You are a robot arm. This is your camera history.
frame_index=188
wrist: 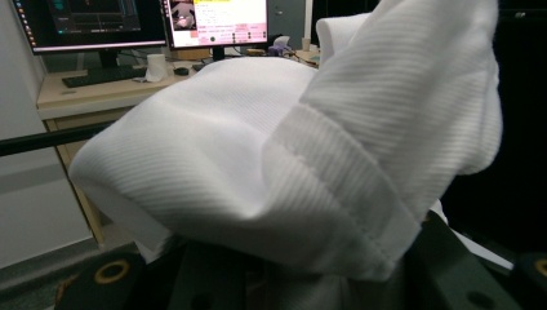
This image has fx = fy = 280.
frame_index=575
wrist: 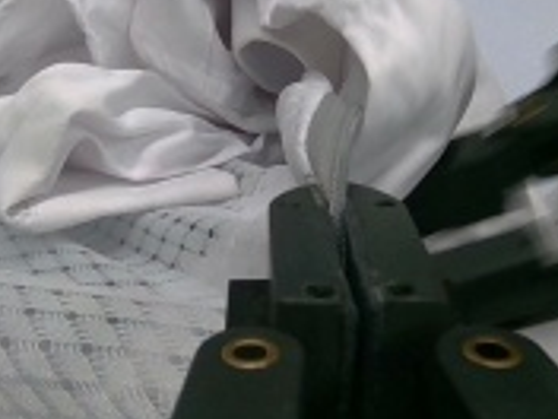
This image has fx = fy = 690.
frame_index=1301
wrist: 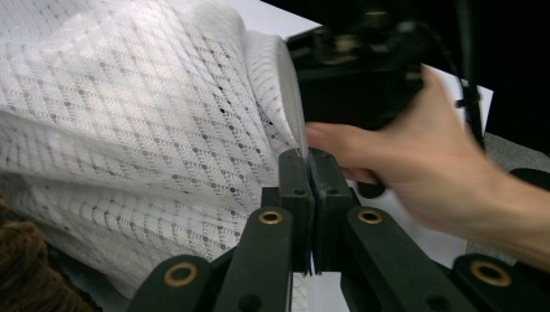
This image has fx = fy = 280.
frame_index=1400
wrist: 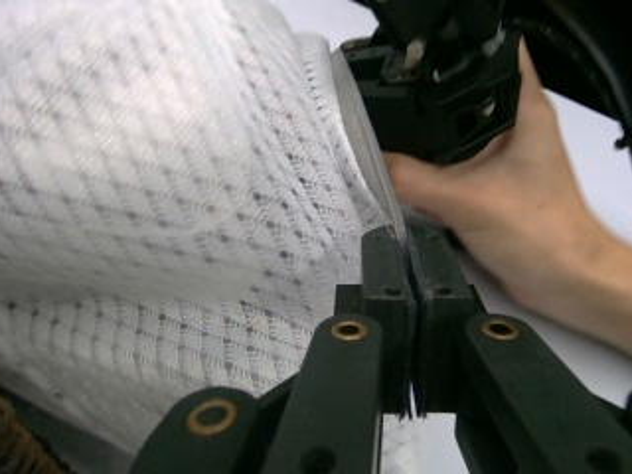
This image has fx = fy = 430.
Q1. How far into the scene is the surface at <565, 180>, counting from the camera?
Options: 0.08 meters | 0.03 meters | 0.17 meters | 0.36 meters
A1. 0.17 meters

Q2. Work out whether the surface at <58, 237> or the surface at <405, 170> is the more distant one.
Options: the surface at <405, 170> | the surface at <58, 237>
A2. the surface at <405, 170>

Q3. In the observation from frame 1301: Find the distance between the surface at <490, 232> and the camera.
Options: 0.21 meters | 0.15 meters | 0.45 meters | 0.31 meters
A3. 0.15 meters

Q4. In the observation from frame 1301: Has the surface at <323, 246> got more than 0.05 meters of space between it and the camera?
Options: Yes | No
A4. Yes

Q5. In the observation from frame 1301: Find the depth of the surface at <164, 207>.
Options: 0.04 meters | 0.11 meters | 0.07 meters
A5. 0.11 meters

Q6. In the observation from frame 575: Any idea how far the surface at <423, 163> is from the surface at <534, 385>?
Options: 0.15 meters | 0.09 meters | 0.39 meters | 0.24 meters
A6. 0.09 meters

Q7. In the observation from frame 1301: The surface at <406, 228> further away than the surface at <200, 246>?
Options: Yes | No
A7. Yes

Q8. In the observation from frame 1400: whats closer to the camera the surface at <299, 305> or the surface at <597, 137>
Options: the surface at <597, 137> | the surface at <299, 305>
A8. the surface at <299, 305>

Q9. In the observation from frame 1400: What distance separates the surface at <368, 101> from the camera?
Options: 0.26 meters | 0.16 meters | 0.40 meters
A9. 0.16 meters

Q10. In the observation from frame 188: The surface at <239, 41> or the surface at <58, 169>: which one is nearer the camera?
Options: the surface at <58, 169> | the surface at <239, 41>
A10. the surface at <58, 169>

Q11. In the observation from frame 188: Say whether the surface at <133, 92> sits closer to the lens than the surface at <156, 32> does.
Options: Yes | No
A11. Yes

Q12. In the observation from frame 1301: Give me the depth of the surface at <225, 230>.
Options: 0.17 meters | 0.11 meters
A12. 0.11 meters

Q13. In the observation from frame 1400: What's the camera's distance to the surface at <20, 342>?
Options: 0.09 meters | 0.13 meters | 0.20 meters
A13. 0.13 meters

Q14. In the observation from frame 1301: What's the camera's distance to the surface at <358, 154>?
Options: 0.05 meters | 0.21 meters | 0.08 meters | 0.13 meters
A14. 0.13 meters

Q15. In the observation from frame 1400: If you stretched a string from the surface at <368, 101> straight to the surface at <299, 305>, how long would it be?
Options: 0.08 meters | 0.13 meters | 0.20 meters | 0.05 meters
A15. 0.08 meters

